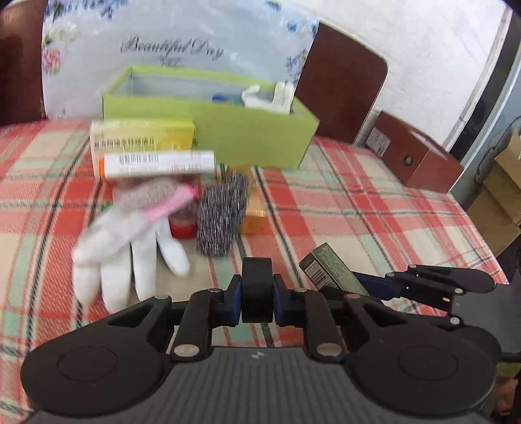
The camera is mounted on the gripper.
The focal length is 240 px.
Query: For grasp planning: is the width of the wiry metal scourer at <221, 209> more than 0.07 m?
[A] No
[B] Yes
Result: [A]
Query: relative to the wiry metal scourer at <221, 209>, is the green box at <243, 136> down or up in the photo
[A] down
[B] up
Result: [B]
